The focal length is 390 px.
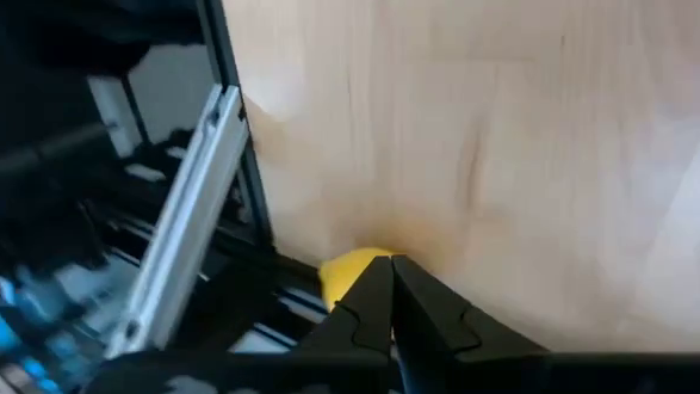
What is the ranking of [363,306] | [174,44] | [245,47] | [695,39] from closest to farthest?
1. [363,306]
2. [695,39]
3. [245,47]
4. [174,44]

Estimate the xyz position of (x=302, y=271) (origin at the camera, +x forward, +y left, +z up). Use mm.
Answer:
(242, 30, -47)

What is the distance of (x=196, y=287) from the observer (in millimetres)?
227

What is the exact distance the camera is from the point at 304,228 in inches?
9.10

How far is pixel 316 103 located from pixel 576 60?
0.106 metres

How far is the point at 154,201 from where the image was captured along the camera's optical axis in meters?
0.329

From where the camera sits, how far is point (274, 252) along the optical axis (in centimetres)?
25.6

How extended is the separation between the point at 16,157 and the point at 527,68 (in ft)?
1.338

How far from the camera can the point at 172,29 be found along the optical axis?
21.7 cm

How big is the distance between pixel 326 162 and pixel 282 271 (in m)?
0.088

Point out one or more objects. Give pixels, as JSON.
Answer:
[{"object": "yellow lemon", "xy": [352, 275]}]

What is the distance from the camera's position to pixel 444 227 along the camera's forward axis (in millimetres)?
173

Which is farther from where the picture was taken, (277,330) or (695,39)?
(277,330)

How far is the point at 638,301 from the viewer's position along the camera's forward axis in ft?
0.458

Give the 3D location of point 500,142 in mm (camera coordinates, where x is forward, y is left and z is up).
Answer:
(141, -55, 20)

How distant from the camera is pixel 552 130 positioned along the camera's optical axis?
0.129 metres

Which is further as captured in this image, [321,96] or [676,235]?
[321,96]

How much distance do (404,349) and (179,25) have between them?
210mm
